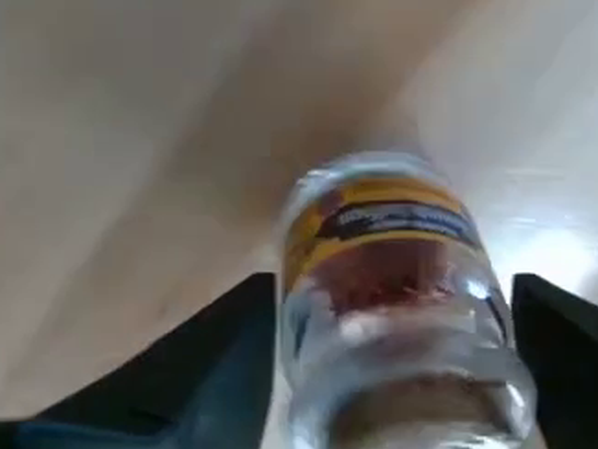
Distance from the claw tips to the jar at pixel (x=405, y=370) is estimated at 28 mm.
